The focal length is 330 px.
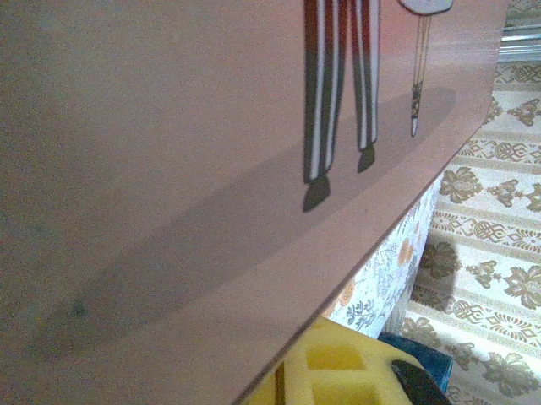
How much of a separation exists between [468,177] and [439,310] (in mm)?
243

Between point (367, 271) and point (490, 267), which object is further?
point (490, 267)

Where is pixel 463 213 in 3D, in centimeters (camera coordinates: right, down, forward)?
(33.8, 1.9, 58.1)

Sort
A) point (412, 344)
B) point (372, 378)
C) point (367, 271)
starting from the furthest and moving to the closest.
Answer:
point (412, 344)
point (367, 271)
point (372, 378)

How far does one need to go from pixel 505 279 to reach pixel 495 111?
0.293 metres

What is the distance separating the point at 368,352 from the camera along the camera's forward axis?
0.067 meters

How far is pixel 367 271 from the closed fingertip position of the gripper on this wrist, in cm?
26.3

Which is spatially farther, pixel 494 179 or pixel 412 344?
pixel 494 179

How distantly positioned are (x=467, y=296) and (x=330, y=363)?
23.37 inches

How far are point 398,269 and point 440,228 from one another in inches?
8.27

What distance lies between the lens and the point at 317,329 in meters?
0.075

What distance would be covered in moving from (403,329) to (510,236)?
242 mm

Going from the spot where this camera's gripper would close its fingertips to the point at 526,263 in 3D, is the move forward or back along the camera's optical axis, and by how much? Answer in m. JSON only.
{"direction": "forward", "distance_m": 0.426}

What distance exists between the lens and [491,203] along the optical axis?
1.836ft

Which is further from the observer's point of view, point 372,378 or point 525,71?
point 525,71

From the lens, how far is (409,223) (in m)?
0.437

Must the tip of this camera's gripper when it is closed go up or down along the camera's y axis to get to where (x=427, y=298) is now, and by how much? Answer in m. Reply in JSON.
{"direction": "down", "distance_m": 0.137}

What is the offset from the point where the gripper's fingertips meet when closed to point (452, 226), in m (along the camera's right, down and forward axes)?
(0.320, 0.008, 0.494)

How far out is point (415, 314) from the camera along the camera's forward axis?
0.596 meters

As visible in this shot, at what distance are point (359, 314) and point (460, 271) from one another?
32.2cm

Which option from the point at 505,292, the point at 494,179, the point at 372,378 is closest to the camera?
the point at 372,378

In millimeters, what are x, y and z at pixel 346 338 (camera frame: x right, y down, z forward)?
(16, 30, 72)

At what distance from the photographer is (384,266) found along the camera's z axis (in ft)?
1.255

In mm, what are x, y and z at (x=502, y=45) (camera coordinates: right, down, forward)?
(404, -278, 575)

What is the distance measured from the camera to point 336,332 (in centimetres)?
7.4

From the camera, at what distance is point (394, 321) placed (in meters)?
0.497

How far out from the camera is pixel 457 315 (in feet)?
1.834
